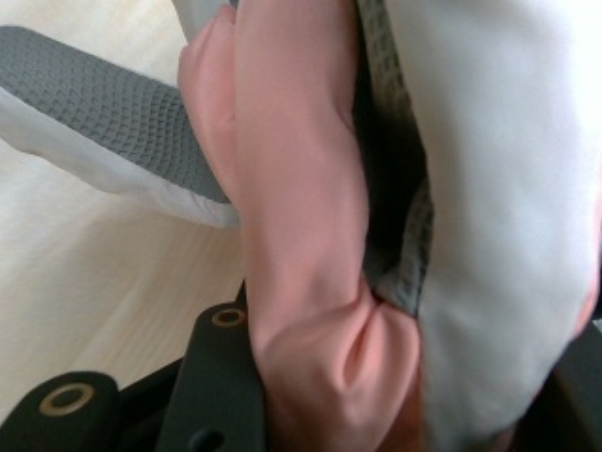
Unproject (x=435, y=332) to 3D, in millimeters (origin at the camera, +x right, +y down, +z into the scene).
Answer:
(20, 16, 59)

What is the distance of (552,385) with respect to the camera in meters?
0.060

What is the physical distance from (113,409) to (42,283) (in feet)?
0.324

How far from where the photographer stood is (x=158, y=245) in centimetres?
15.9

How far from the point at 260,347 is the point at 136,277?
0.340 ft

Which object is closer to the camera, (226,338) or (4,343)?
(226,338)

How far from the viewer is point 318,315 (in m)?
0.062

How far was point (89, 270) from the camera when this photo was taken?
14.9 centimetres

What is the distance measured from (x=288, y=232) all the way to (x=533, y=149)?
0.115ft

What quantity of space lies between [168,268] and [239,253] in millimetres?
28

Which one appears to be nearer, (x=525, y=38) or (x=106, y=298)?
(x=525, y=38)

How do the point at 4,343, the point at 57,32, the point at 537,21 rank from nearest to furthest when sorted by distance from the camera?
1. the point at 537,21
2. the point at 4,343
3. the point at 57,32

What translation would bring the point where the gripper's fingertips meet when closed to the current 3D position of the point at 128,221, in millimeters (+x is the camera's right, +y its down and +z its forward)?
(-82, -9, 45)

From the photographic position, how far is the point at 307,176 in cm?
6.0

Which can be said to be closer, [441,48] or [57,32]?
[441,48]

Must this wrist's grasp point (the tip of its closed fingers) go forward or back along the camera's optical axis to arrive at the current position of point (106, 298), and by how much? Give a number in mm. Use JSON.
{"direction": "forward", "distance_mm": 36}

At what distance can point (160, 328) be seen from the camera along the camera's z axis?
0.153 meters

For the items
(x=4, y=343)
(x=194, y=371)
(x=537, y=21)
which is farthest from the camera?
(x=4, y=343)

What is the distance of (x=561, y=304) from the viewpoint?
5.4cm

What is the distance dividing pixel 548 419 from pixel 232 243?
0.130 metres

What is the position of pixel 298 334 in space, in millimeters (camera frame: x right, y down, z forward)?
(0, 16, 62)

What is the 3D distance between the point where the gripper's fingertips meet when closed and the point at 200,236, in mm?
79

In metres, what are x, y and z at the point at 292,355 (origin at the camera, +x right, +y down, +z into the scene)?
(-0.001, 0.019, 0.062)

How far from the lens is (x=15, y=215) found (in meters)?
0.144

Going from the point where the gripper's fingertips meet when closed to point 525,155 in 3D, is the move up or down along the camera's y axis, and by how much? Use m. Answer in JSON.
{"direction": "up", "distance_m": 0.016}

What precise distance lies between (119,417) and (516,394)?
0.202ft

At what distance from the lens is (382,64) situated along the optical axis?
0.060m
